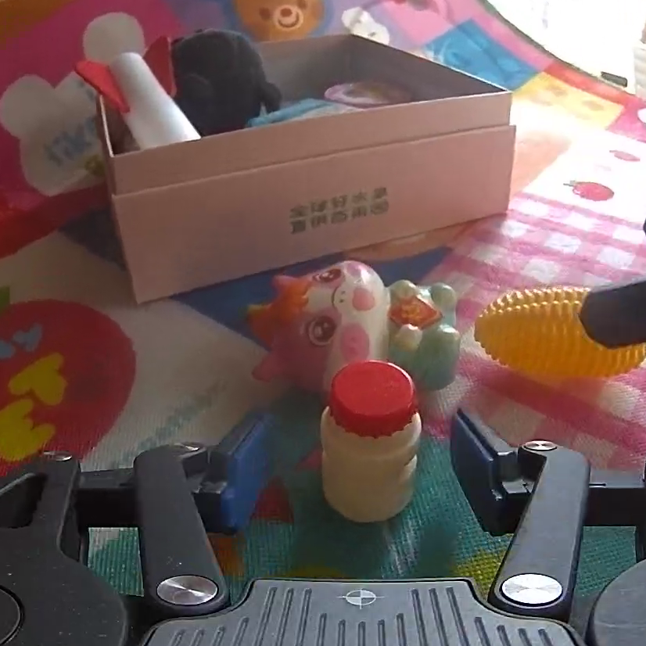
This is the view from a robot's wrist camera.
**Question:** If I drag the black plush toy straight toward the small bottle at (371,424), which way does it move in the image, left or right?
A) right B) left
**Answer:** A)

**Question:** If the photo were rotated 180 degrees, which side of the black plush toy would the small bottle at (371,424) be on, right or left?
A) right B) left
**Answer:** B)

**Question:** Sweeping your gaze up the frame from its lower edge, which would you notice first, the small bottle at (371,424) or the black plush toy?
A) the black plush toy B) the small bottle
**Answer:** B)

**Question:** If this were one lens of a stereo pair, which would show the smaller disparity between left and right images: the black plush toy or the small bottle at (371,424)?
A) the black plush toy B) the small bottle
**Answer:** A)

